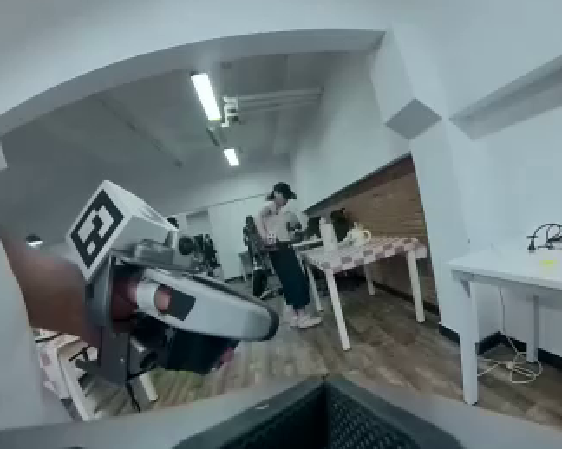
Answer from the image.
Q1. Can you tell how far the surface at [184, 61] is from the camera?
A1. 60.3 in

Q2. is the surface at [366, 96] more distant from the lens than the surface at [479, 35]
Answer yes or no.
A2. yes

Q3. What's the camera depth reading for the surface at [229, 89]?
A3. 150.3 in

Q4. what depth is the surface at [557, 304] at
A4. 33.6 in

